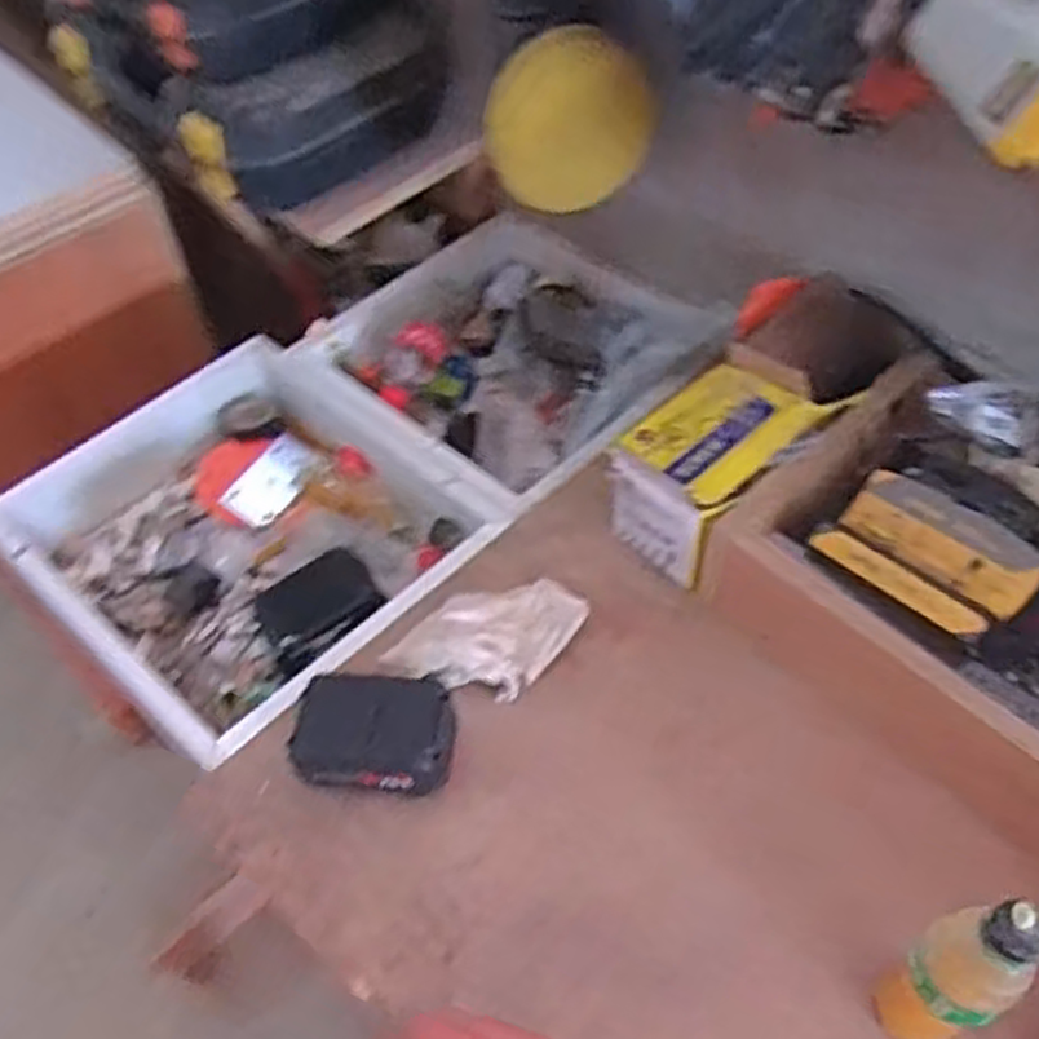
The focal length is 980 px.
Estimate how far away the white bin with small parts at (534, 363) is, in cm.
105.9
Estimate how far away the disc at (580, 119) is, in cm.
90.0
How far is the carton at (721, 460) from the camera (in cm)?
84.2
